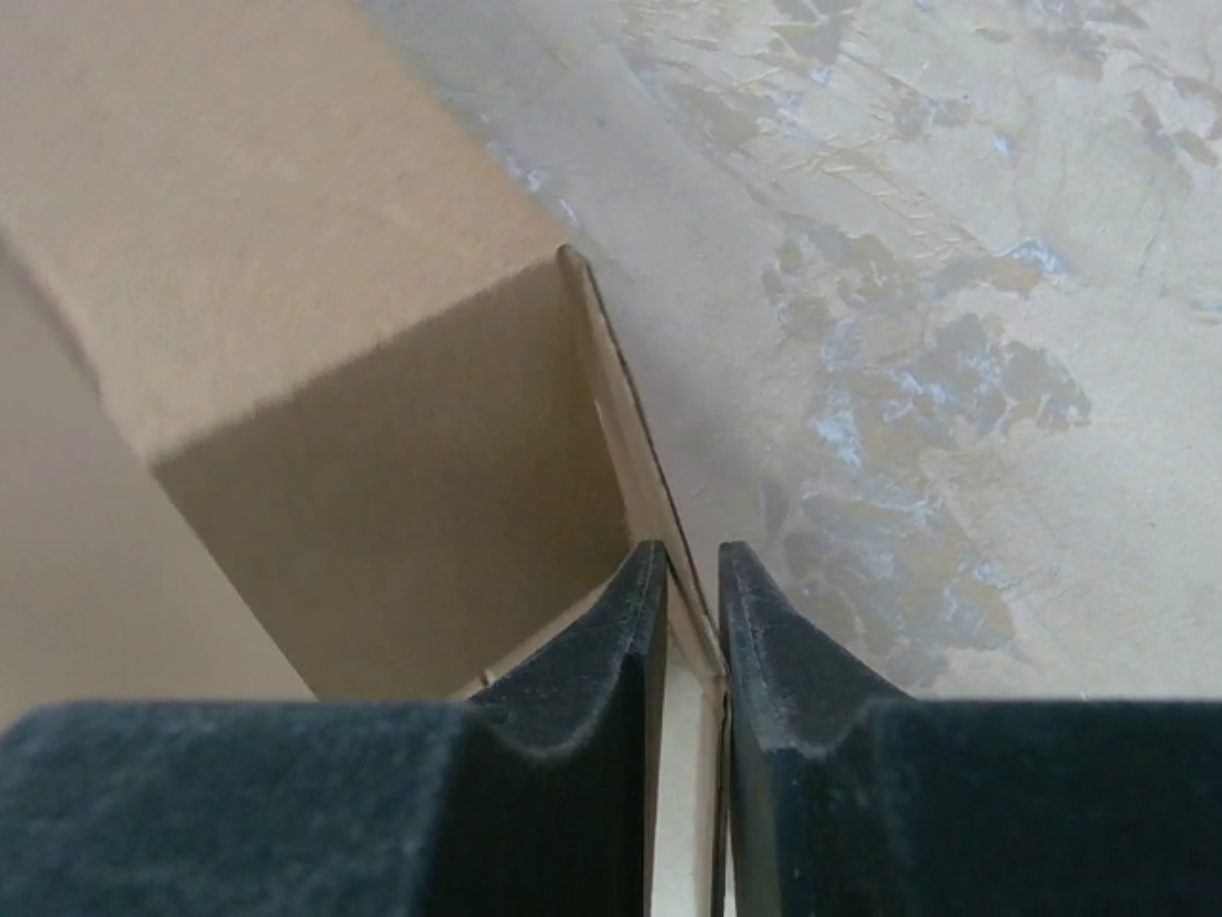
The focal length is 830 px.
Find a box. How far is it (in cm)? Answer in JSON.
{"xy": [329, 300], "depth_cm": 11.2}
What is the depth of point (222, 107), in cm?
12.1
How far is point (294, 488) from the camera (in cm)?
11.5
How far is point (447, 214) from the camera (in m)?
0.118
